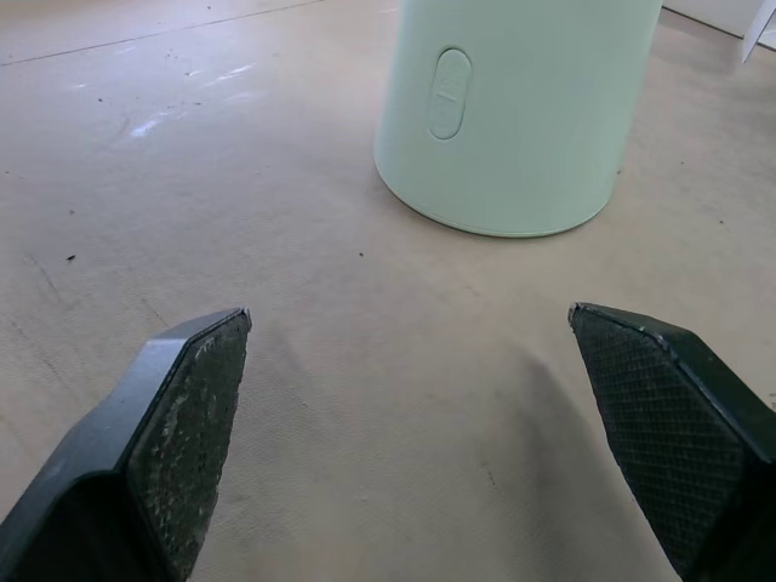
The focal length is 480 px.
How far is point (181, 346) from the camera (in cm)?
7.6
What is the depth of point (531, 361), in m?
0.111
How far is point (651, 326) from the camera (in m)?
0.078
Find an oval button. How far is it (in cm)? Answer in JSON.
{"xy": [449, 92], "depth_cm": 12.4}
